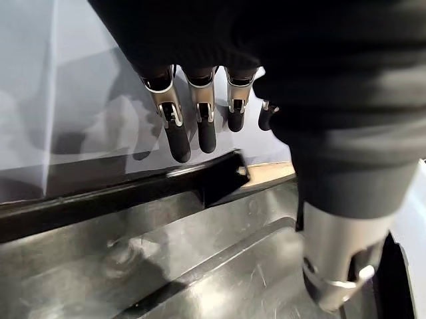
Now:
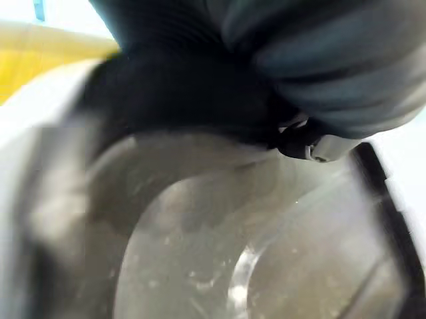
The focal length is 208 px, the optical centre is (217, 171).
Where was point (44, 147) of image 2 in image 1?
out of view
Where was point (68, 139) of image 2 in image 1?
out of view
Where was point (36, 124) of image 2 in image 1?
out of view
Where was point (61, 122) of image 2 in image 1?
out of view
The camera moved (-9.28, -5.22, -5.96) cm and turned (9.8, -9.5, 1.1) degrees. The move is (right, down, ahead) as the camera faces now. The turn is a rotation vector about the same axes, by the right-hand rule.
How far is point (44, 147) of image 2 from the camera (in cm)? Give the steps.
Match in image 1: out of view, so can't triangulate
Estimated depth ≈ 10.6 cm
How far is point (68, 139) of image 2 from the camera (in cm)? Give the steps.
Match in image 1: out of view, so can't triangulate
Estimated depth ≈ 11.2 cm
